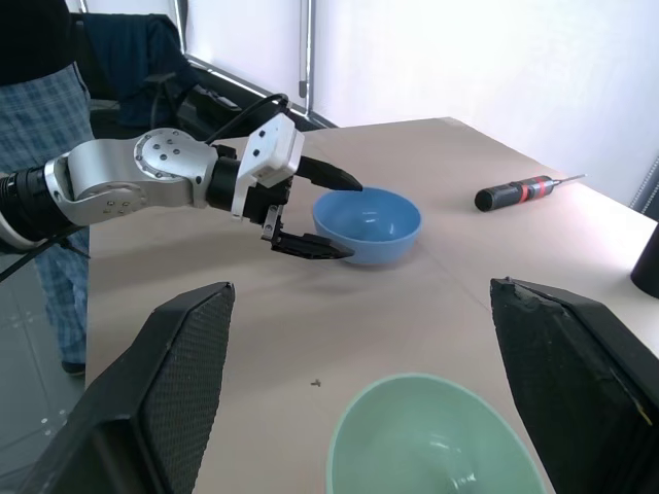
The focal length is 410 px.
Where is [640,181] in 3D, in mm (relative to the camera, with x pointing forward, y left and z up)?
(774, -602, 130)

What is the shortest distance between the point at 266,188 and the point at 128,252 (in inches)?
8.52

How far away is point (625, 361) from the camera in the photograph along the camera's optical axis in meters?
0.061

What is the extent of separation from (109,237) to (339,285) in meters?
0.282

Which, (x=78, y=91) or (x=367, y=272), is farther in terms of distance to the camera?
(x=78, y=91)

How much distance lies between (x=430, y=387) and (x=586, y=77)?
82.3 cm

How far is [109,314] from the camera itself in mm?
392

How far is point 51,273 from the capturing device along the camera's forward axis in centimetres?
94.3

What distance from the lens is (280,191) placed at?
35.2cm

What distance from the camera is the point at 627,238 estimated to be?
1.827ft

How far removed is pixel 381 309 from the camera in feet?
1.383

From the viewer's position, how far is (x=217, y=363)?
0.089 meters

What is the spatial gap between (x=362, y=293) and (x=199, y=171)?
8.25 inches

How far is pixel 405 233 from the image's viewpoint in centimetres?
48.4

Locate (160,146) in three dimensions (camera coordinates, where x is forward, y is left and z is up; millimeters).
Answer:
(339, 143, 87)

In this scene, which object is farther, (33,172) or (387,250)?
(387,250)

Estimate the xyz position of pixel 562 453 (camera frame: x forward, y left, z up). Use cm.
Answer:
(7.1, -4.1, -3.6)

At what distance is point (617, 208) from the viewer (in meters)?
0.624

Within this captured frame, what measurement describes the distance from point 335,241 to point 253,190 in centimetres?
11.6

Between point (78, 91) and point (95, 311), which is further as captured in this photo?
point (78, 91)

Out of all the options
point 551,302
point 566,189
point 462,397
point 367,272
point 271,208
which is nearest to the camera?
point 551,302

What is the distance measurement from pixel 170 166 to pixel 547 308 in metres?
0.322

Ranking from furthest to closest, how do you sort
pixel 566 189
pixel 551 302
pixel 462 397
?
pixel 566 189 → pixel 462 397 → pixel 551 302
